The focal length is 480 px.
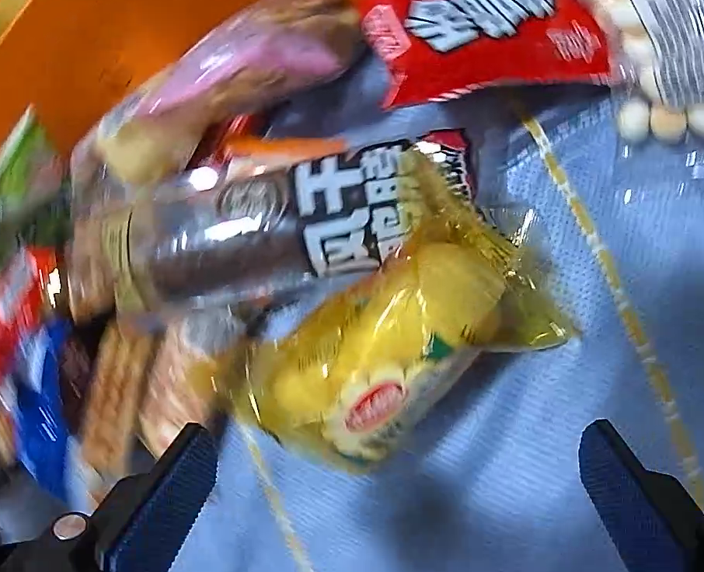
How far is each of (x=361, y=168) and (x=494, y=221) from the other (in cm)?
5.0

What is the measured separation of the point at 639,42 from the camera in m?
0.11

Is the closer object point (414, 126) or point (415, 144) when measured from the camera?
point (415, 144)

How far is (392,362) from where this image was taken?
0.389 feet

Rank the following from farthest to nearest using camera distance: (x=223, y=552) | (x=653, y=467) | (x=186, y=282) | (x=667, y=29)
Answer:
(x=223, y=552), (x=186, y=282), (x=653, y=467), (x=667, y=29)

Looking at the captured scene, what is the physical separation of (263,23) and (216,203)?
0.208 ft

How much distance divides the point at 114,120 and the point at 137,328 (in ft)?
0.29

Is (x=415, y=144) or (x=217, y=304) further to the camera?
(x=217, y=304)

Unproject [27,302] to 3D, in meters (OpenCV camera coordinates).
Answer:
(-0.155, 0.007, 0.190)

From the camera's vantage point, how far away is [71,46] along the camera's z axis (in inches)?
7.00

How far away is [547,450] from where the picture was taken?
0.455ft

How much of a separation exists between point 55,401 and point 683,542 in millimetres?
240

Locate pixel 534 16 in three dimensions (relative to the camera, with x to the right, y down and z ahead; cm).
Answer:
(5.9, -9.1, 13.4)

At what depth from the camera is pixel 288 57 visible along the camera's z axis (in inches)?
5.53

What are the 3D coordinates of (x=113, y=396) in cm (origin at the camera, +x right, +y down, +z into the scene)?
(-11.2, 5.0, 19.9)

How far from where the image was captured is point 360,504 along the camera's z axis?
16.6 cm

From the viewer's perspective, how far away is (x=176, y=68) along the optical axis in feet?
0.49

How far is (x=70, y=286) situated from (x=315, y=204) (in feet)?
0.44

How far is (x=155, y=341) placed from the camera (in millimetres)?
197

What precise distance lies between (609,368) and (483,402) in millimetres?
43

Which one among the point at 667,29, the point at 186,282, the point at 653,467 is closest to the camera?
the point at 667,29

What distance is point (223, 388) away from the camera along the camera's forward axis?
19.1cm

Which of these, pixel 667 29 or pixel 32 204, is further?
pixel 32 204
